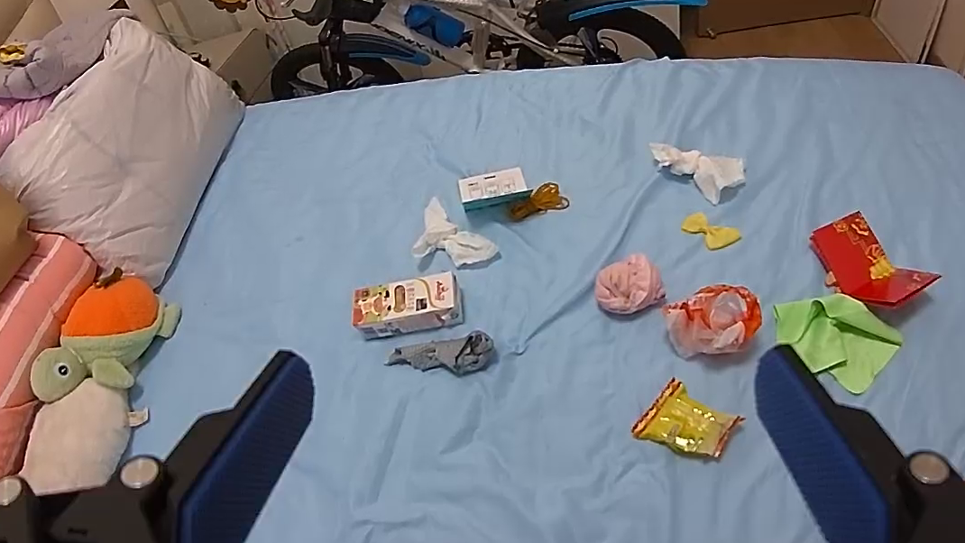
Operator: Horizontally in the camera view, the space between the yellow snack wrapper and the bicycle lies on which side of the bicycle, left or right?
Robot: Right
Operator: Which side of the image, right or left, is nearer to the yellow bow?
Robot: Right
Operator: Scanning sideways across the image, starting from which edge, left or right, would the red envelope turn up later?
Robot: Left
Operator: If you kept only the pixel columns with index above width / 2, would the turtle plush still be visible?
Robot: No
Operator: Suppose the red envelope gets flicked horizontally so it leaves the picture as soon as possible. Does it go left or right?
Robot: Right
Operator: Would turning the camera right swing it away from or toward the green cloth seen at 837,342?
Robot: Toward
